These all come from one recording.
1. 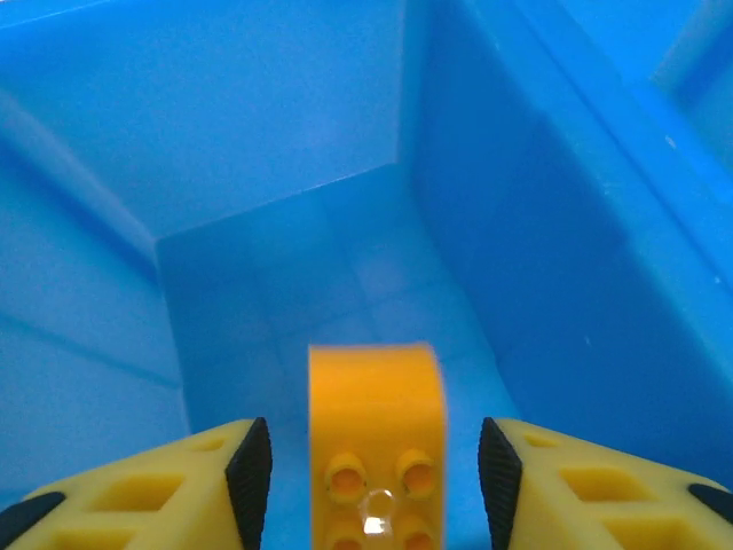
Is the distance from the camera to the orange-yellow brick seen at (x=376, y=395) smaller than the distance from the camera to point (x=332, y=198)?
Yes.
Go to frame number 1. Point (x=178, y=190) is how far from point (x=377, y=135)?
9.0 centimeters.
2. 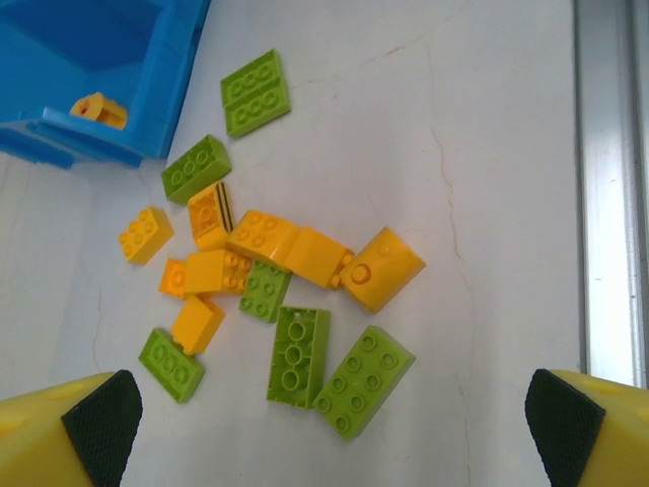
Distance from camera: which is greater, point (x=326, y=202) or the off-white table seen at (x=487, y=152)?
Point (x=326, y=202).
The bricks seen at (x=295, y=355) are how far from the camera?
26.9 centimeters.
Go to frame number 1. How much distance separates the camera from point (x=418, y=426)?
8.1 centimeters.
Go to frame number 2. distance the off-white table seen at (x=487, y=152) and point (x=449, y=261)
7.5 centimeters.
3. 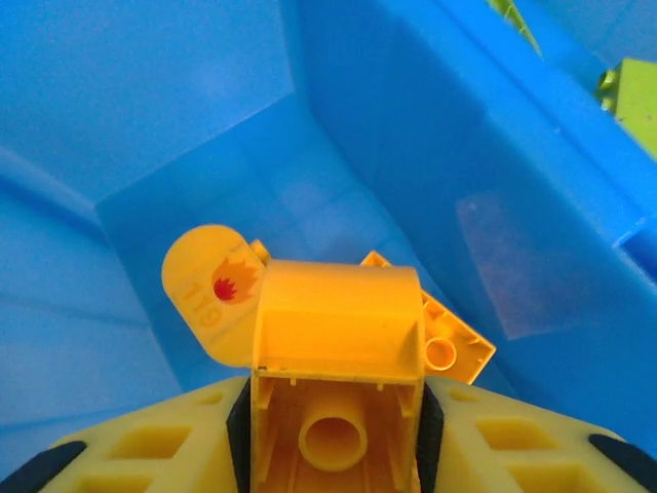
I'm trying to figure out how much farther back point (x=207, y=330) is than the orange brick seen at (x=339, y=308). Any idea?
7.9 centimeters.
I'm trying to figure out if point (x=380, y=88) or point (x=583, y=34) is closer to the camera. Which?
Point (x=380, y=88).
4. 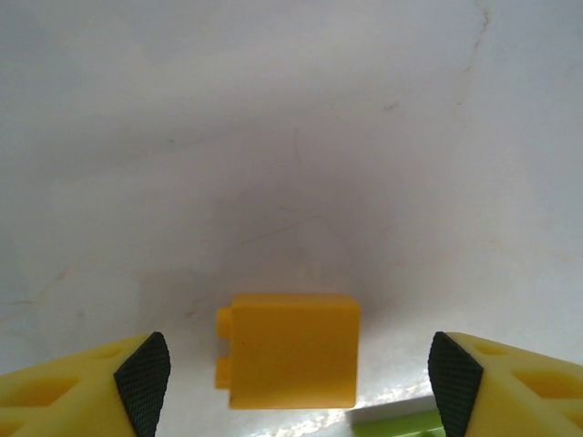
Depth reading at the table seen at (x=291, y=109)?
12.0 centimeters.
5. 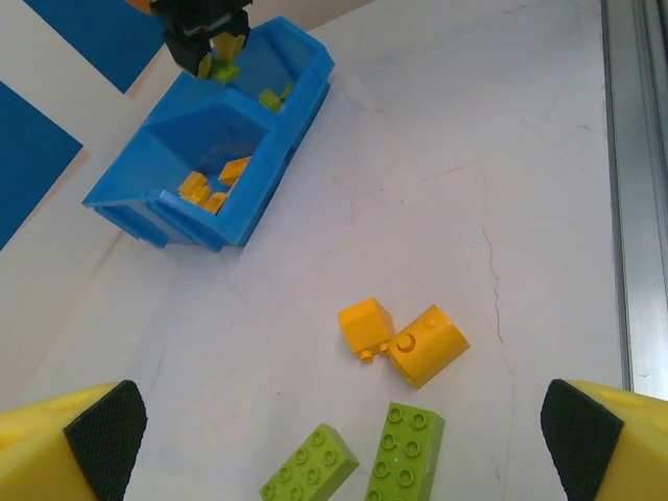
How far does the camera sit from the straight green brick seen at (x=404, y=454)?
24.2 centimeters.
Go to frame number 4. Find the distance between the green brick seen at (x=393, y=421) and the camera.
12.3 centimeters.
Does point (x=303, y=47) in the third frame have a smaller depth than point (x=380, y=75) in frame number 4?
No.
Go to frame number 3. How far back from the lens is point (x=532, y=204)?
10.0 centimeters.
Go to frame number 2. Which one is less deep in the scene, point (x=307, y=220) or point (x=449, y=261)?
Point (x=449, y=261).
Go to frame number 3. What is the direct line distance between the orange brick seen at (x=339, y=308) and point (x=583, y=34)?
24.1 centimeters.
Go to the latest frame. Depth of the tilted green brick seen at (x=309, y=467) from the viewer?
26.9 centimeters.
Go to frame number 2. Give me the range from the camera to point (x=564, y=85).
24.4 centimeters.
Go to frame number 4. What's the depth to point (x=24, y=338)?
11.2 centimeters.
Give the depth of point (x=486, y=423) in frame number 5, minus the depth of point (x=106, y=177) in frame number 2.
-20.6 centimeters.
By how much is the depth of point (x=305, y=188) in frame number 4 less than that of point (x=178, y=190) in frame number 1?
7.0 centimeters.
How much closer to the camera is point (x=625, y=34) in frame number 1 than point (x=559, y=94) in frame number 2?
3.5 centimeters.
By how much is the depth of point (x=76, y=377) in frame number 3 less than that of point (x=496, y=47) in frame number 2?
14.9 centimeters.
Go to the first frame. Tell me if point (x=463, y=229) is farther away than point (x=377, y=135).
No.
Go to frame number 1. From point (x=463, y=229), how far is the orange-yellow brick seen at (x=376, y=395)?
10.5 centimeters.
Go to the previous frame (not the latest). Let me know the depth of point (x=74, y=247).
11.4 centimeters.
